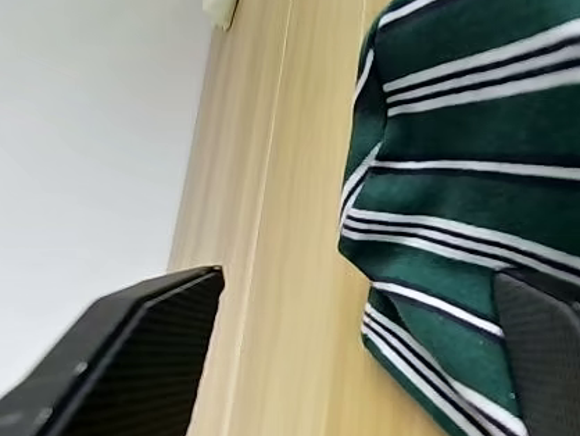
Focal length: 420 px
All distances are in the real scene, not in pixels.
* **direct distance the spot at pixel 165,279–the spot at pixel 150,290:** 0.008 m
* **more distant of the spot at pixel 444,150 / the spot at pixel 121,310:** the spot at pixel 444,150
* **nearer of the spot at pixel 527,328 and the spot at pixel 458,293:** the spot at pixel 527,328
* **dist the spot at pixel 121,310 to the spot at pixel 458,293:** 0.072 m
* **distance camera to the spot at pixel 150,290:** 0.077 m
